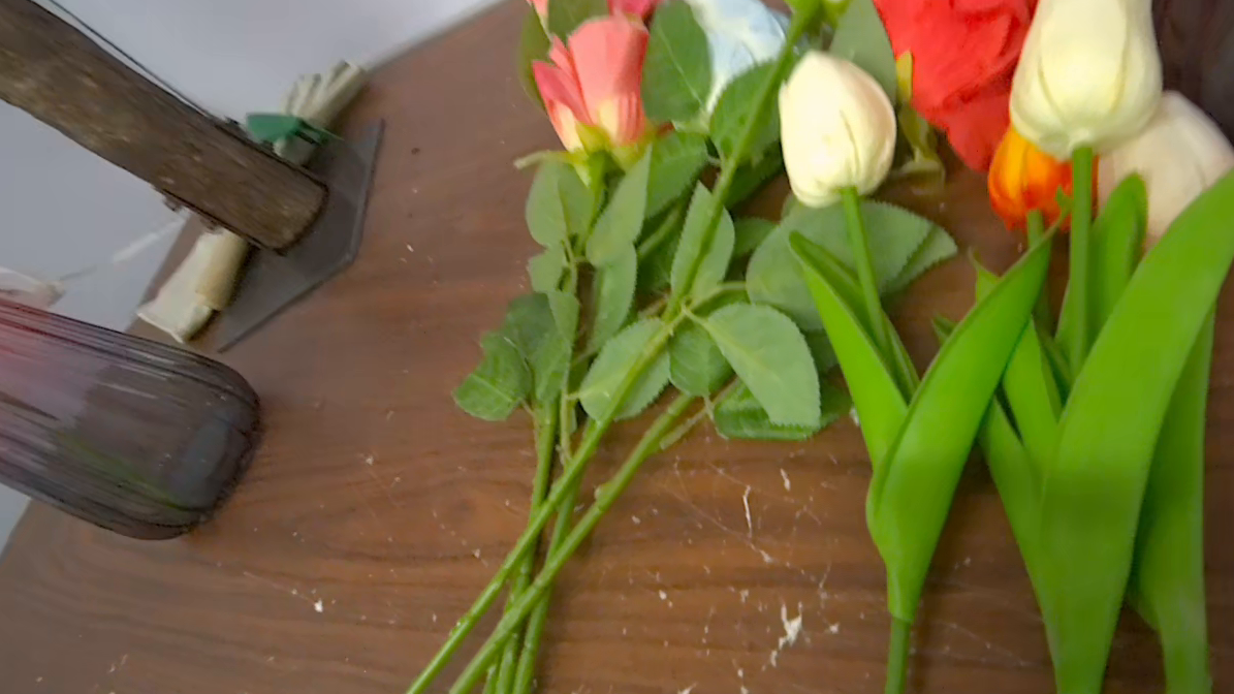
The physical width of the cream tulip at (836, 115) comes out to 37 millimeters.
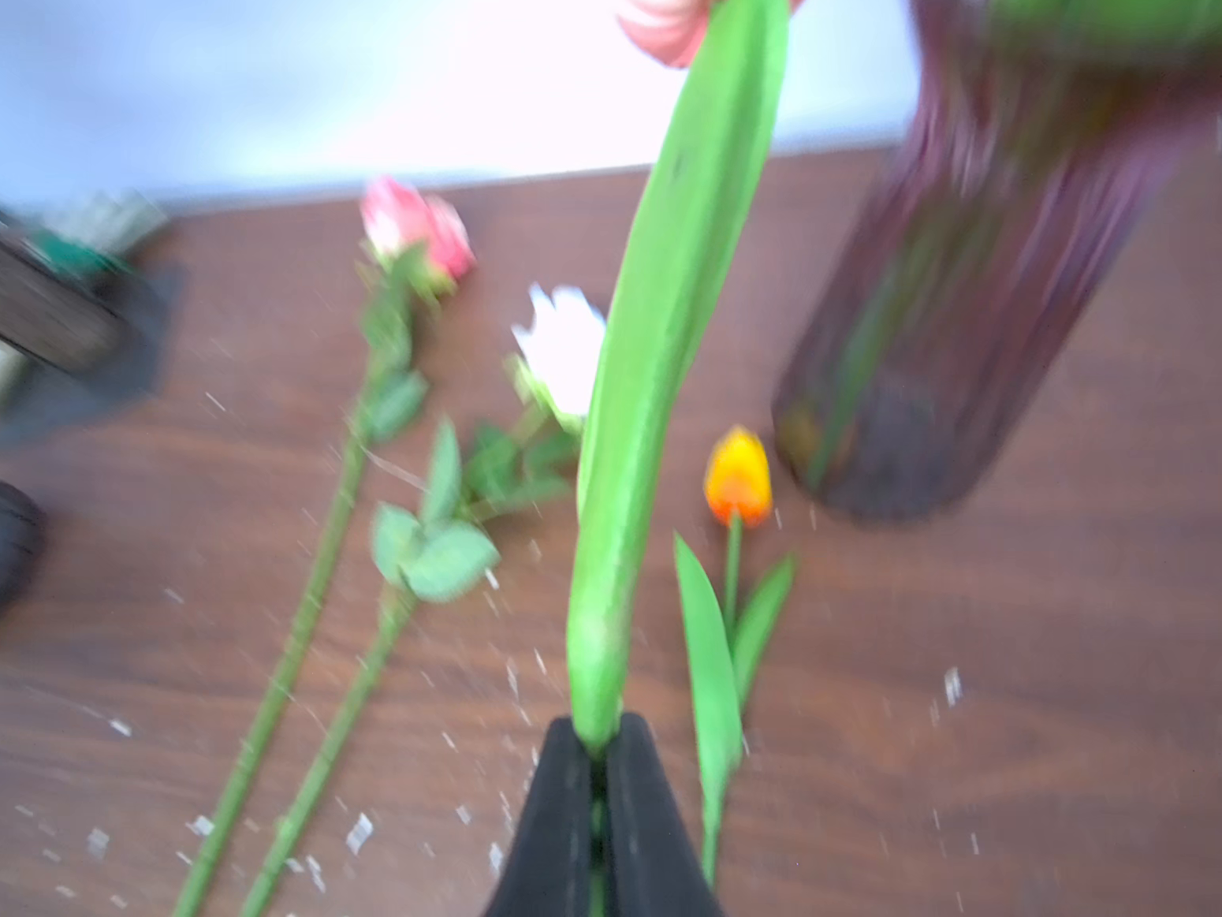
The physical width of the orange tulip at (735, 488) comes out to 34 millimeters.
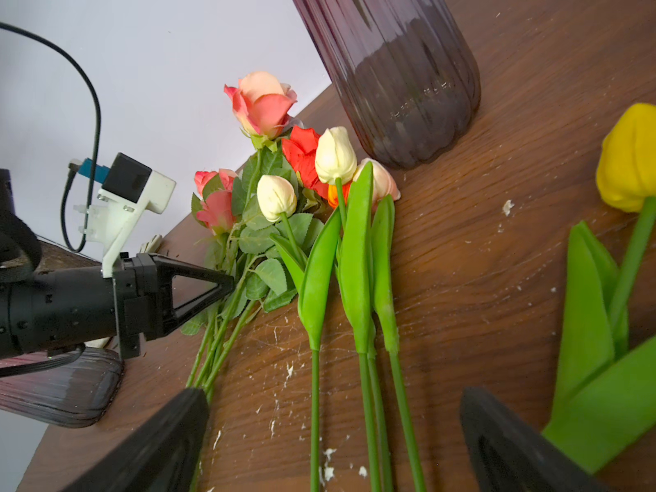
The physical width of the rose at (263, 99) comes out to 66 millimeters.
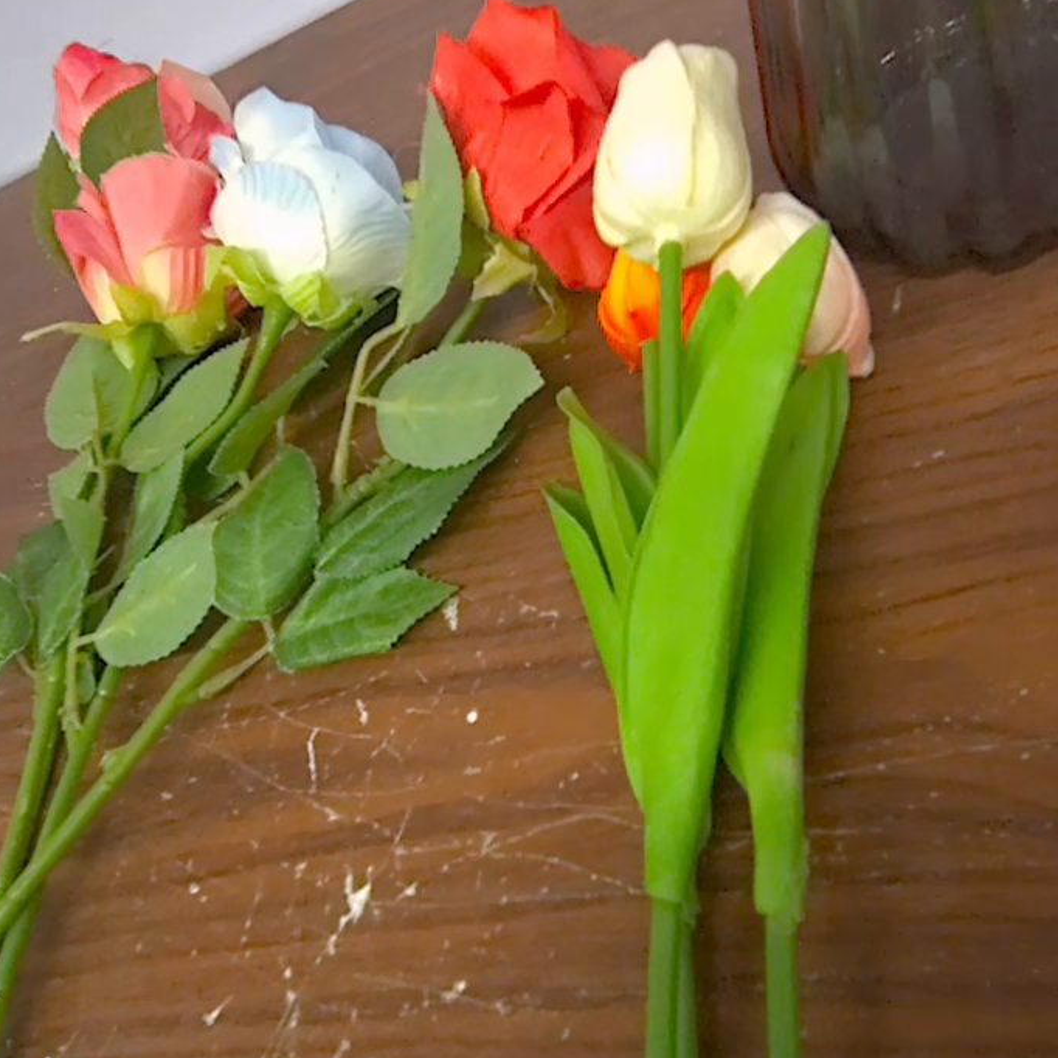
The physical width of the tulip at (675, 168) comes out to 32 millimeters.
